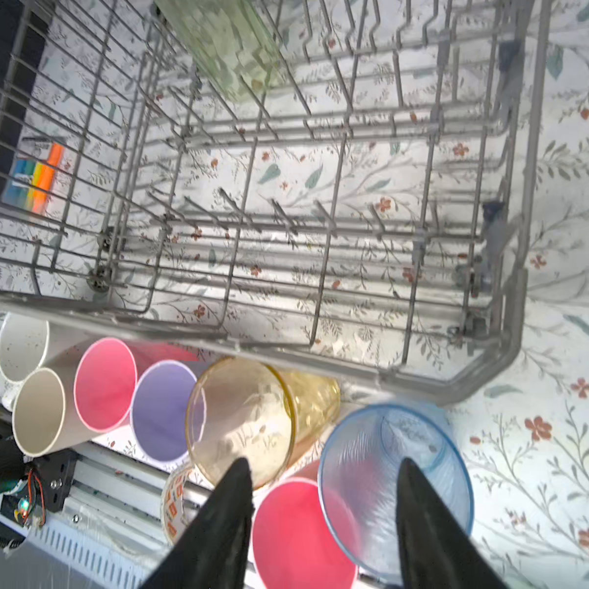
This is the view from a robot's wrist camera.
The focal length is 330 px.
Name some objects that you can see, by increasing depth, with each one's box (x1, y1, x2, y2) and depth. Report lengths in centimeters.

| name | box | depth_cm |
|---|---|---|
| pink plastic cup | [252, 461, 357, 589] | 26.9 |
| purple plastic cup | [130, 360, 197, 463] | 30.0 |
| green transparent cup | [156, 0, 284, 102] | 31.5 |
| pink plastic cup | [74, 338, 197, 433] | 34.0 |

